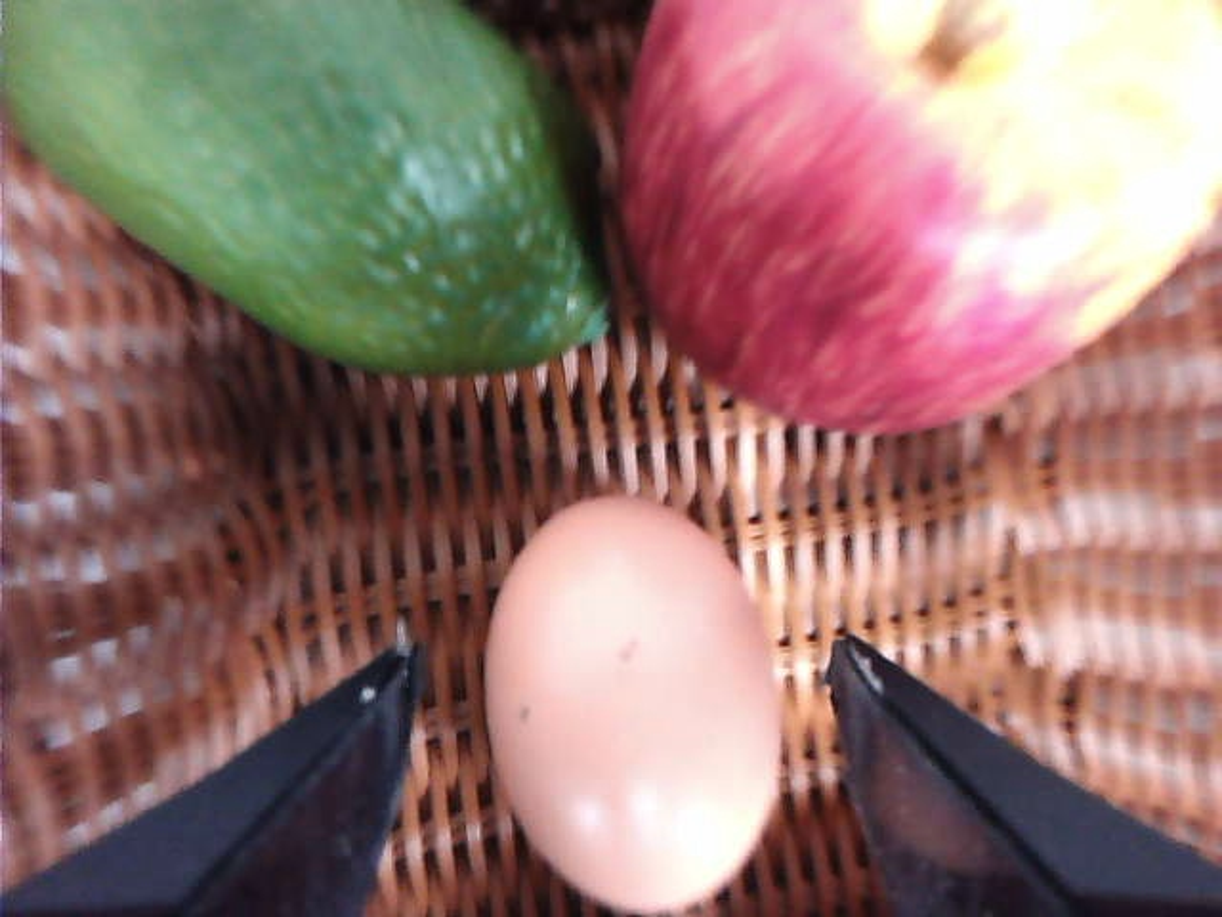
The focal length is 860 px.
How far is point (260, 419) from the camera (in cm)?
14.7
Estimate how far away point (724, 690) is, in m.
0.12
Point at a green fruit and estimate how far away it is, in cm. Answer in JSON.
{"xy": [306, 174], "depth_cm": 9.8}
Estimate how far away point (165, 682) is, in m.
0.13
